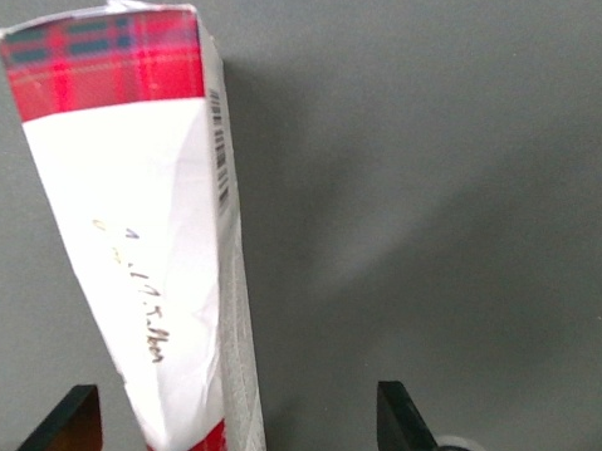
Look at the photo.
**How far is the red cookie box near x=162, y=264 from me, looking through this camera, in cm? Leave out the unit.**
9.4

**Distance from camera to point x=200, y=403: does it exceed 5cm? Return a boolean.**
true

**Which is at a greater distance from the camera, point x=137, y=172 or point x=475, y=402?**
point x=475, y=402

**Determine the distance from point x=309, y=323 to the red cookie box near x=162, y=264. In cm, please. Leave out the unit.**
13.4

